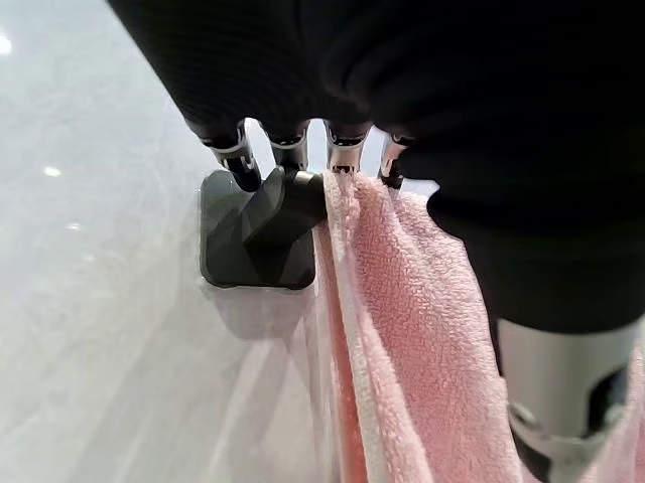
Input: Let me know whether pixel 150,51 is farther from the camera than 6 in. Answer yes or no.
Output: No
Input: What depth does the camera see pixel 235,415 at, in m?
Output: 0.166 m
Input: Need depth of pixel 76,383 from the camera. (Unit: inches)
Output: 5.4 in
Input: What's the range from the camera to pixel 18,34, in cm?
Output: 16.0 cm
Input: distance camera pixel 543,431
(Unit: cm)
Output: 7.3 cm
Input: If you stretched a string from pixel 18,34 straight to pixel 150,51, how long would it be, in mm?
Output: 172 mm
